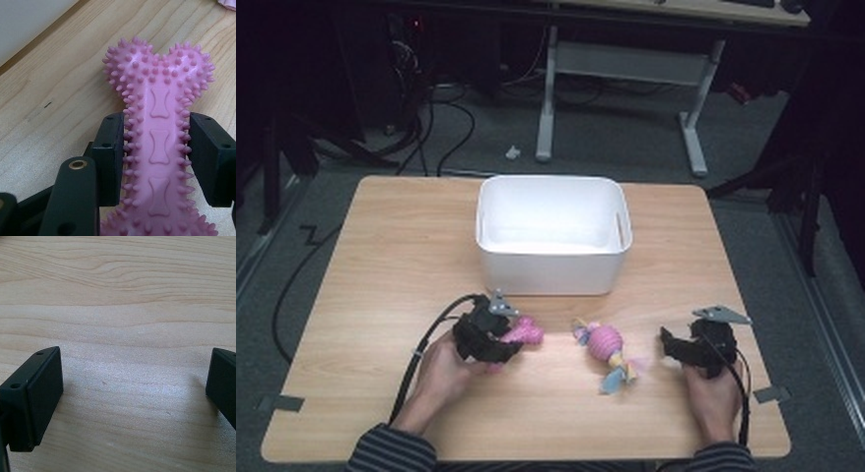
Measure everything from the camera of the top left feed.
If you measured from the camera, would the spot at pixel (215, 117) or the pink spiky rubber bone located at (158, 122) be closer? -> pink spiky rubber bone located at (158, 122)
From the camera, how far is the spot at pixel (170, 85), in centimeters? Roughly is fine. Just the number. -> 9
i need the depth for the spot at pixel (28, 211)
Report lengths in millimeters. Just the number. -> 65
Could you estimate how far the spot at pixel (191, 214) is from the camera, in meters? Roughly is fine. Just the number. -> 0.07
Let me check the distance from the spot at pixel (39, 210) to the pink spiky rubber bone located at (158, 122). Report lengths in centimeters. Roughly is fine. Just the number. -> 5
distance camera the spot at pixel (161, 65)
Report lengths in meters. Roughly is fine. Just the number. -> 0.09
